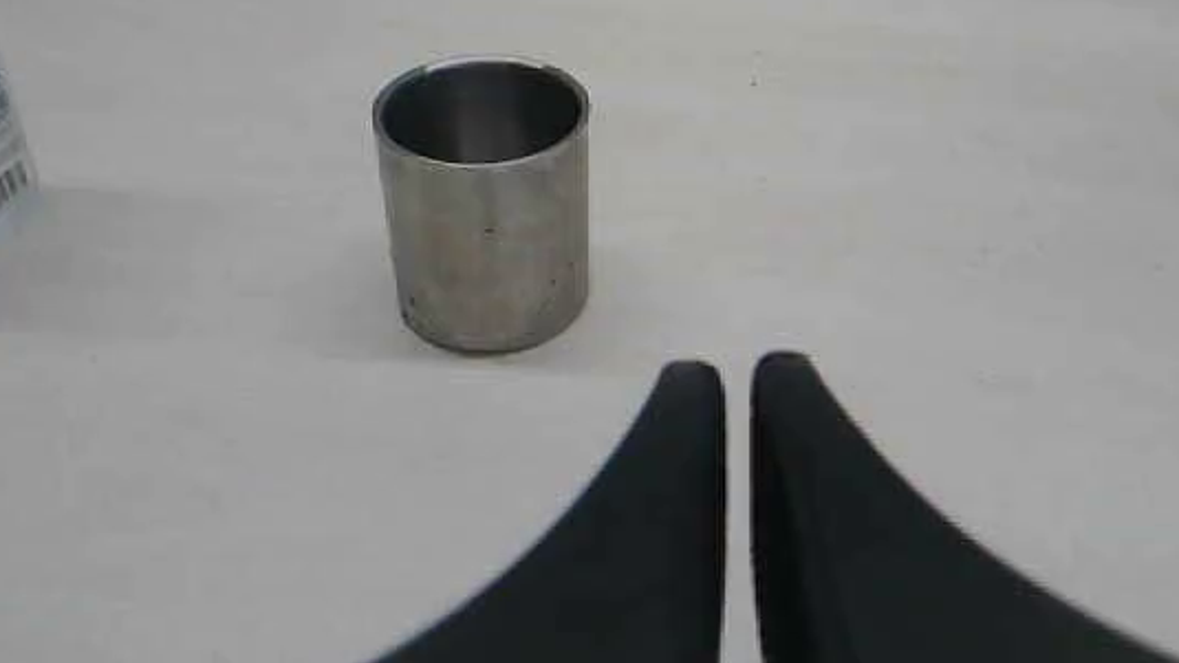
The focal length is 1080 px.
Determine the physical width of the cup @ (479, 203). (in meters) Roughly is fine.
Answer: 0.07 meters
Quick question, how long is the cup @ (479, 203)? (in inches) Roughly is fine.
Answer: 4 inches
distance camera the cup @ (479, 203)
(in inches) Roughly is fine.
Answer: 13 inches
